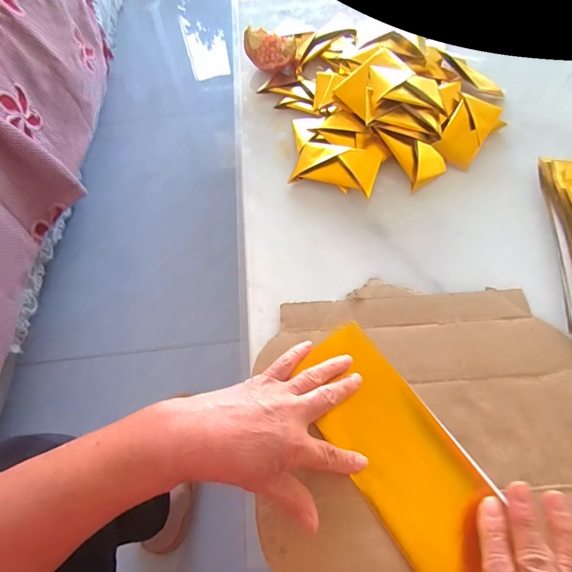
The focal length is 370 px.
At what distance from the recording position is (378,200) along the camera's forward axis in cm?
46.1

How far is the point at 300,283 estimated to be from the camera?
0.41 meters

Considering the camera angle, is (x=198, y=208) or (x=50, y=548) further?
(x=198, y=208)

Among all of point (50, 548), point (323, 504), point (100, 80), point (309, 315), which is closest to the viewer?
point (50, 548)

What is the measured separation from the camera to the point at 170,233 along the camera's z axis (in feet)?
3.32

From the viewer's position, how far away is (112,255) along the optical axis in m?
0.97

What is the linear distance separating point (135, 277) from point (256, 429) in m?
0.77

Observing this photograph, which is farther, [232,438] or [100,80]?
[100,80]

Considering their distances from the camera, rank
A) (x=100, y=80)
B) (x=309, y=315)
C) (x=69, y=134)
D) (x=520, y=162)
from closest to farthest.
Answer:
(x=309, y=315), (x=520, y=162), (x=69, y=134), (x=100, y=80)

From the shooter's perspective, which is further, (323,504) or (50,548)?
(323,504)

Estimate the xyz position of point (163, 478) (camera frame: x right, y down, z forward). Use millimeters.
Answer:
(-83, 129, 251)

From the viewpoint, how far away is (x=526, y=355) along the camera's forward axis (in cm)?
35.9

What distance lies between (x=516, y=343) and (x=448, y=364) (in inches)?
2.78

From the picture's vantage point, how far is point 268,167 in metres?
0.50

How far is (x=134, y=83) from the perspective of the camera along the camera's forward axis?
1.57m

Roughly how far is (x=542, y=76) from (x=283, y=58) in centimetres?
39.1

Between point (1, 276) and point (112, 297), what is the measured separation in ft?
0.83

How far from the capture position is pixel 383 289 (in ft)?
1.31

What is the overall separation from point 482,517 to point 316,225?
31.8 centimetres

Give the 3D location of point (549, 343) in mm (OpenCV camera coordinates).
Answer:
(256, 56, 362)

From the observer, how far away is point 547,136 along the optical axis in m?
0.49

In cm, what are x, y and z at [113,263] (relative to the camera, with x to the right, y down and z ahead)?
(-44.2, -5.7, 96.0)

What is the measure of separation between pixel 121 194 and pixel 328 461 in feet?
3.27
